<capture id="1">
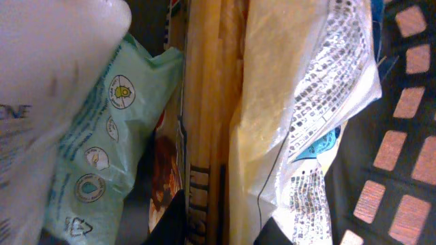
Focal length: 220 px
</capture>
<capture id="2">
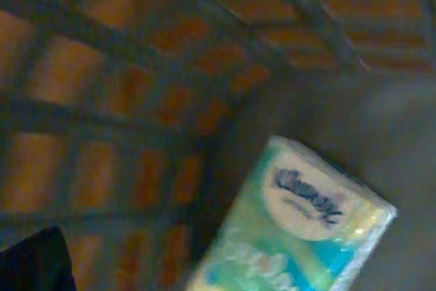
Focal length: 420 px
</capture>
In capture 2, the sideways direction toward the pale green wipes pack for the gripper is right.
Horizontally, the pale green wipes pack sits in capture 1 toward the left.
